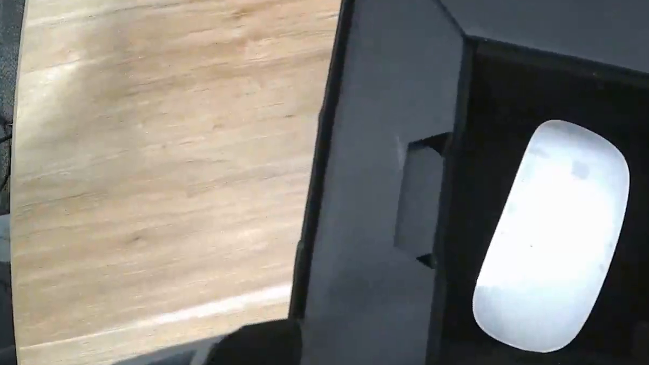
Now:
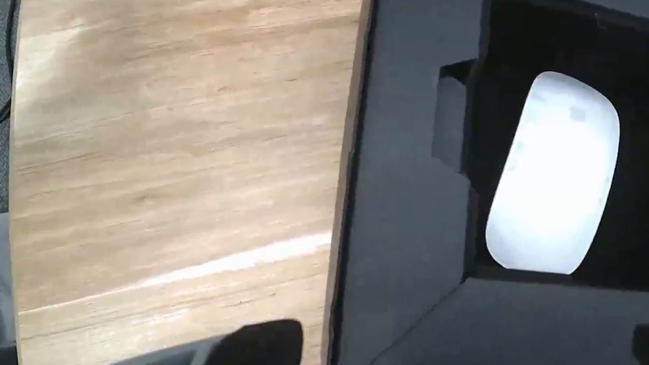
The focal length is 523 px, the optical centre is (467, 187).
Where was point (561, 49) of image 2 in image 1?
[566, 96]
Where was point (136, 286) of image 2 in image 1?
[130, 327]
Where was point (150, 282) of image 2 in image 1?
[144, 324]
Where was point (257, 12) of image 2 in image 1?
[255, 44]
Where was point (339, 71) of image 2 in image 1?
hidden
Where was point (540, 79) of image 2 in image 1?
[541, 130]
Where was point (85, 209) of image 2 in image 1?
[81, 248]
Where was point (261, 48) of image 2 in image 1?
[257, 83]
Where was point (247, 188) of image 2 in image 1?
[240, 229]
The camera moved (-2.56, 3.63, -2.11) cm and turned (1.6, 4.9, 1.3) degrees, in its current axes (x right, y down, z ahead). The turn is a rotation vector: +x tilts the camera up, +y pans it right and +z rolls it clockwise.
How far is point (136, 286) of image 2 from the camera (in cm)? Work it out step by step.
In image 1: (130, 327)
Lens distortion: too large to triangulate
Depth ≈ 28.1 cm
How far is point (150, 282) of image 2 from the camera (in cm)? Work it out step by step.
In image 1: (144, 324)
Lens distortion: too large to triangulate
Depth ≈ 28.3 cm
